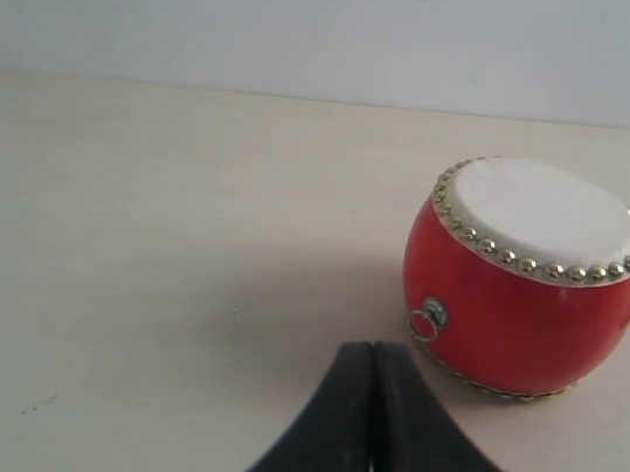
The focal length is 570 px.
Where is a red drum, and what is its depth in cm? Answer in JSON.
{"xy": [523, 273], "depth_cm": 28.8}
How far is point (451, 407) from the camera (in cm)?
33.6
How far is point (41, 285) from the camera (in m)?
0.370
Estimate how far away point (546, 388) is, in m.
0.325
